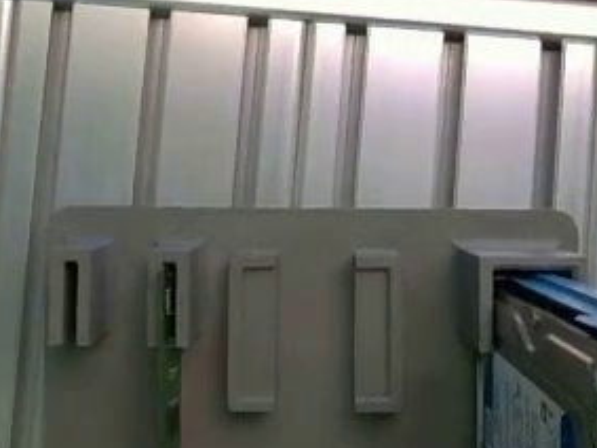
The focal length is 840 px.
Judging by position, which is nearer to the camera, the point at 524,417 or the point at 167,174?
the point at 524,417

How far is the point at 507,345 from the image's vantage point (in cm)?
28.0

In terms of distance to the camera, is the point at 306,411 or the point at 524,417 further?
the point at 306,411

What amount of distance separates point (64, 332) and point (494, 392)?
0.505 ft

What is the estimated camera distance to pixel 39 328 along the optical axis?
0.336 m

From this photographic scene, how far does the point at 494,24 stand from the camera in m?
0.329

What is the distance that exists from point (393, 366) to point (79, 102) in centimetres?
16.0

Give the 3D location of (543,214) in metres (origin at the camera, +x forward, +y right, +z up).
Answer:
(0.328, 0.096, 0.004)

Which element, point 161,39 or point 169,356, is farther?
point 161,39

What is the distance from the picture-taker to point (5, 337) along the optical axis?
337mm

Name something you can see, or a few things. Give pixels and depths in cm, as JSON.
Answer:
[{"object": "stand", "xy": [311, 248], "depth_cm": 32.5}, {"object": "disk", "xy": [530, 442], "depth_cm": 25.2}]

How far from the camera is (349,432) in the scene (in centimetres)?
32.8

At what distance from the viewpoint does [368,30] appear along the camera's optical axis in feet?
1.083

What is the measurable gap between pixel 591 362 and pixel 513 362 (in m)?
0.070

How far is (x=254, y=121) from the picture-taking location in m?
0.333

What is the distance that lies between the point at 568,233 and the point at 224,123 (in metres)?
0.142

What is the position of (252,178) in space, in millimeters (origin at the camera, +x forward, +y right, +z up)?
(333, -18, 18)

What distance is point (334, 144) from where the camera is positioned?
33.2cm
